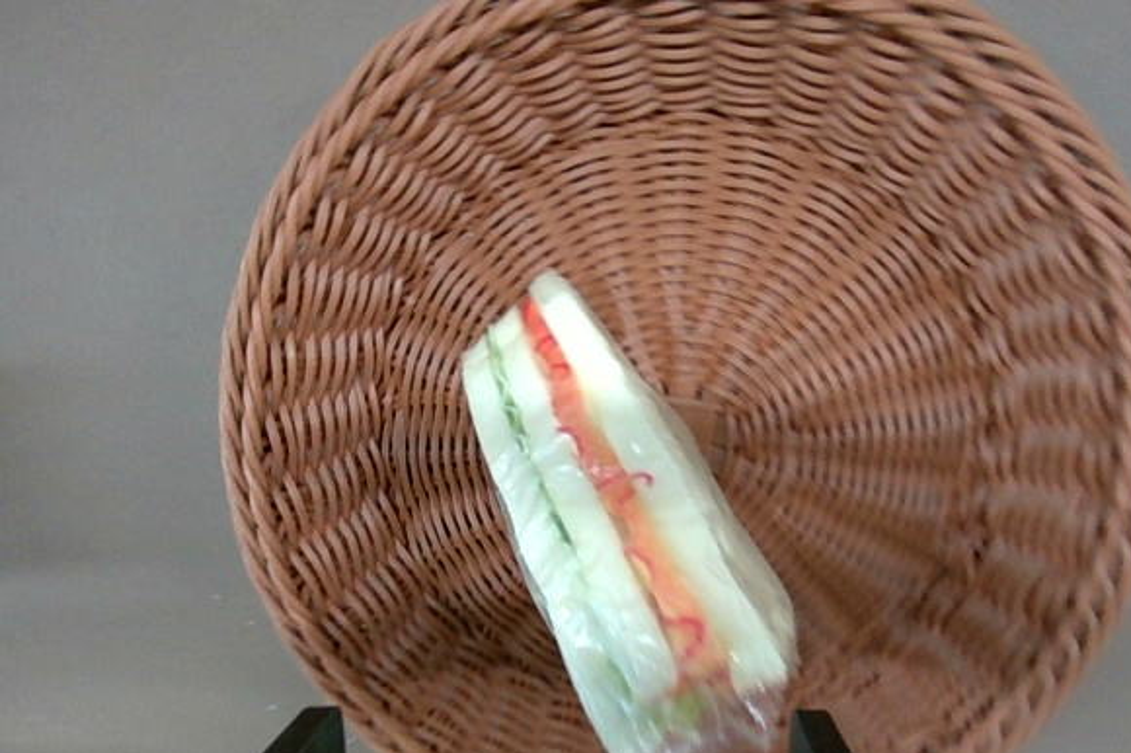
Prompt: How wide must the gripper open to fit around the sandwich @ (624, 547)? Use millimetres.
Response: Around 58 mm

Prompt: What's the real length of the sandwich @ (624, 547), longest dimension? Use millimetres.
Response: Around 139 mm

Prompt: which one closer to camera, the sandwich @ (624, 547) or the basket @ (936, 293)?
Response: The sandwich

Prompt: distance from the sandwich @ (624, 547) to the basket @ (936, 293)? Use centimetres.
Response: Around 14.7 cm

